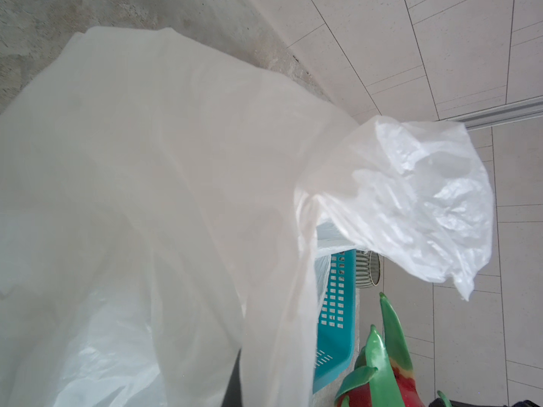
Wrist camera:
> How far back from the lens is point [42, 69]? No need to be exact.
21 centimetres.
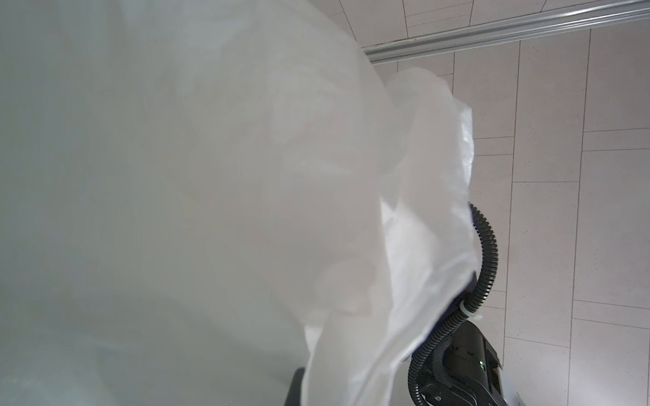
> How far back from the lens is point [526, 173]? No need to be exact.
72 centimetres.
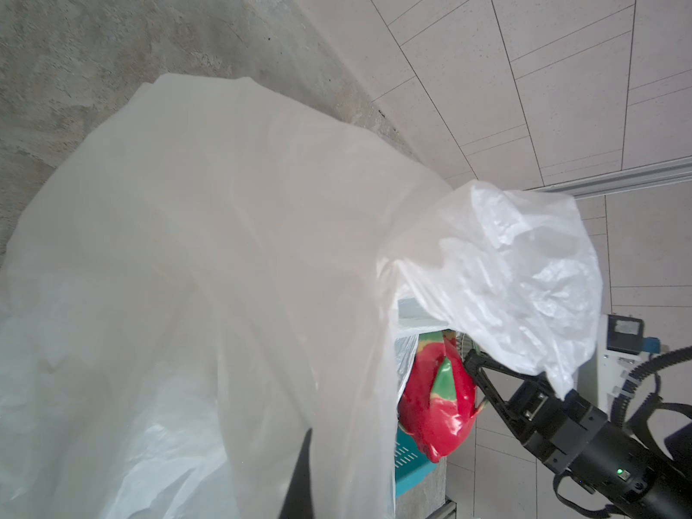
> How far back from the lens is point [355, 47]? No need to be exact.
49 centimetres.
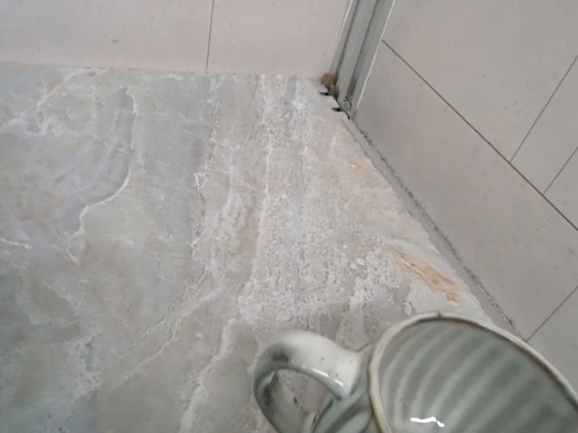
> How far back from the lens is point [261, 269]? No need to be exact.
29 centimetres.
